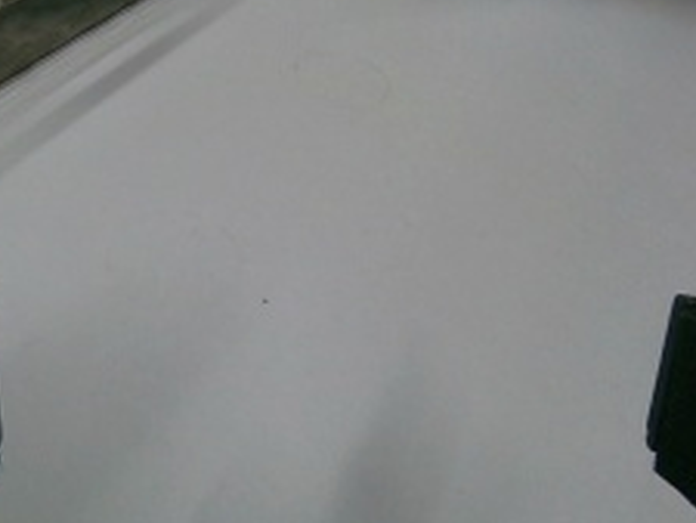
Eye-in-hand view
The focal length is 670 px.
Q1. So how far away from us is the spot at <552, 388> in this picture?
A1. ~19 cm

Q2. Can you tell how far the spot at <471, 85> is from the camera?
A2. ~29 cm

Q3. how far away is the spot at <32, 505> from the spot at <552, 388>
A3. ~13 cm

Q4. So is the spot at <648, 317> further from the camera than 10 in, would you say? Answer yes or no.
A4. No

